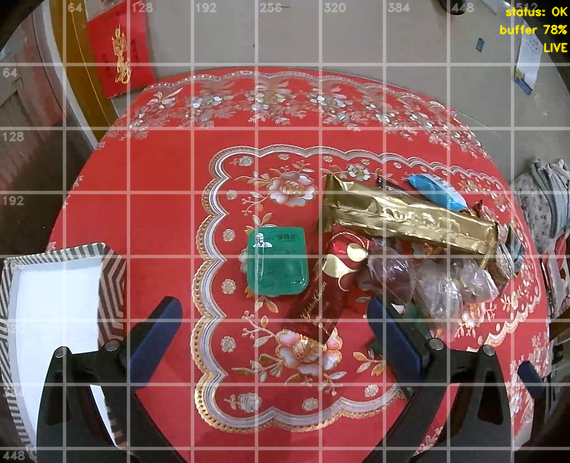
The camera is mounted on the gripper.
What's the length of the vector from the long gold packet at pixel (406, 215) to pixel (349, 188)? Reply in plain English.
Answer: Roughly 4.9 centimeters in a straight line.
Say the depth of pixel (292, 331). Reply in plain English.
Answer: The camera is 15.0 centimeters from pixel (292, 331).
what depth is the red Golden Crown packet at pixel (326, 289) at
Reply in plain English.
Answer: The depth is 14.4 centimeters.
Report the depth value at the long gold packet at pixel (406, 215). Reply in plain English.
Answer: I'd estimate 14.1 centimeters.
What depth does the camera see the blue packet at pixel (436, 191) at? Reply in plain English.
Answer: Depth: 19.4 centimeters.
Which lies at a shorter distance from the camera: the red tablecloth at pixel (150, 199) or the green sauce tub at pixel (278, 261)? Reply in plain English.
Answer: Closer: the green sauce tub
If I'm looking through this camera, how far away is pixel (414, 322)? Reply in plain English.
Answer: Close to 14.3 centimeters.
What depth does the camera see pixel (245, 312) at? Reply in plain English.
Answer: About 15.6 centimeters.
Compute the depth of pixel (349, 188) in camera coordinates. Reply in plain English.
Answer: Looks like 15.0 centimeters.
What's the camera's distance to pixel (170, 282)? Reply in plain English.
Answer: It's about 16.3 centimeters away.
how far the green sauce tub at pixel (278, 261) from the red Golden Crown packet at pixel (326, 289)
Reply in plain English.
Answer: Best guess: 3.9 centimeters.
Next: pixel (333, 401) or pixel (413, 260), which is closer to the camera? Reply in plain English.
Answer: Going with pixel (333, 401).
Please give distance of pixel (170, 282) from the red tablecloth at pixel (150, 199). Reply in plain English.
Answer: Approximately 9.6 centimeters.
